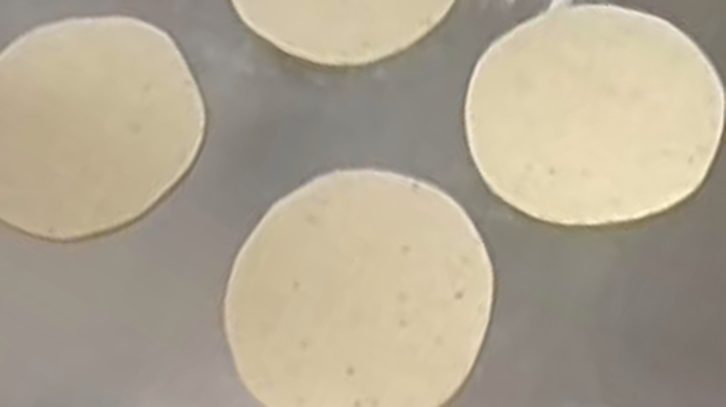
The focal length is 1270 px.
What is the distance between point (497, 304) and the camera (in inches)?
24.98

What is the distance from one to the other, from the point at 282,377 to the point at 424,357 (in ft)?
0.228

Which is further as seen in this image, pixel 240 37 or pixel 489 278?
pixel 240 37

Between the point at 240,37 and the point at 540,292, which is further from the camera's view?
the point at 240,37

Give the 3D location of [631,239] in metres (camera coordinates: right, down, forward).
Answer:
(0.138, 0.019, 0.642)

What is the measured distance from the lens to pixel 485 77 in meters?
0.683

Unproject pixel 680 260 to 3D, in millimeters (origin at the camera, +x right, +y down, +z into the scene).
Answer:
(161, 29, 634)

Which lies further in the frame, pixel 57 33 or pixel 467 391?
pixel 57 33

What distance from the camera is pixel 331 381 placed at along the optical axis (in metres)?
0.622

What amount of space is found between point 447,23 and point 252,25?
110 mm

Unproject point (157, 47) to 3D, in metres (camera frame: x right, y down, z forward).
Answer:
(-0.115, -0.088, 0.713)

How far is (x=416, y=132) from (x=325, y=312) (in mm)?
112

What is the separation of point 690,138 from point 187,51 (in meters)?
0.281

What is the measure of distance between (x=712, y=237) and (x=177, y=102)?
29.7 centimetres

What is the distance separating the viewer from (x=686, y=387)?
60.9 cm

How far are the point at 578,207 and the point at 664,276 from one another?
0.057 m

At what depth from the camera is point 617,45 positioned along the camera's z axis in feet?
2.220

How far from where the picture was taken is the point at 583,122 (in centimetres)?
66.5

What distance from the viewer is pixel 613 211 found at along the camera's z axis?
65.1 centimetres

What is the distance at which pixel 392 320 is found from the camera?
0.634m

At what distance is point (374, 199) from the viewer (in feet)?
2.197
